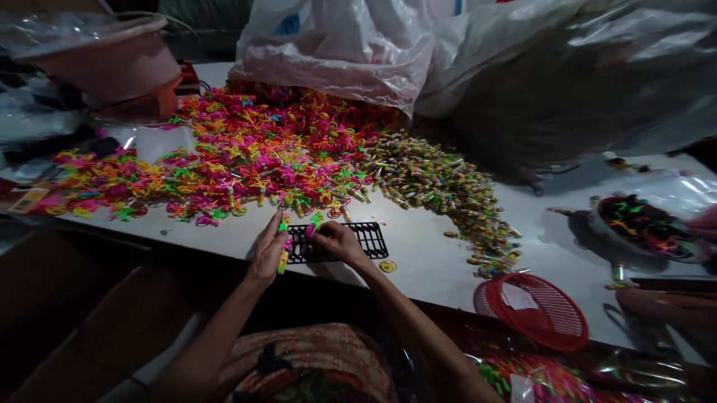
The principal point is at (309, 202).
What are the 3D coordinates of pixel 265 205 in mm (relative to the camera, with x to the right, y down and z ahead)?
(-106, 10, 428)

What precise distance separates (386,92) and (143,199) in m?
0.69

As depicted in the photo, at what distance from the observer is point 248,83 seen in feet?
1.89

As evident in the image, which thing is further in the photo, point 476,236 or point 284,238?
point 476,236

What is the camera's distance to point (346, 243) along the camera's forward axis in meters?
0.30

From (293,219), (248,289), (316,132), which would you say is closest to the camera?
(248,289)

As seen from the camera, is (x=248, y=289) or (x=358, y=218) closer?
(x=248, y=289)

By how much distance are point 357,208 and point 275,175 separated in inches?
9.30

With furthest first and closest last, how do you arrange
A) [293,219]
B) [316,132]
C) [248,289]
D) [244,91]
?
[244,91] > [316,132] > [293,219] > [248,289]

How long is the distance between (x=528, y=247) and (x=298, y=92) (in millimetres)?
860

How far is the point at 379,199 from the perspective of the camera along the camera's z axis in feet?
1.52

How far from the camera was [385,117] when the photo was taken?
21.96 inches

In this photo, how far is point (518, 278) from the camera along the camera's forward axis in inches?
14.19

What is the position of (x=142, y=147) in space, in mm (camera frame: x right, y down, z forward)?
(-450, -197, 481)

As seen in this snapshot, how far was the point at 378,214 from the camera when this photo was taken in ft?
1.43

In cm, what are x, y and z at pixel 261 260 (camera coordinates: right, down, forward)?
(-6.8, 10.9, 25.1)

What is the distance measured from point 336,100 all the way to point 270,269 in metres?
0.61

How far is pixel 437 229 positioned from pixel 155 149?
2.560 feet

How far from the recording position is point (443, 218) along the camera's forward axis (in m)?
0.45

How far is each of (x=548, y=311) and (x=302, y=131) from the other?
2.535 ft

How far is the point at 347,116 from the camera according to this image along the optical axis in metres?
0.56

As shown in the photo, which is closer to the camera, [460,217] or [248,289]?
[248,289]

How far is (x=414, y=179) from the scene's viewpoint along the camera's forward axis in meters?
0.47
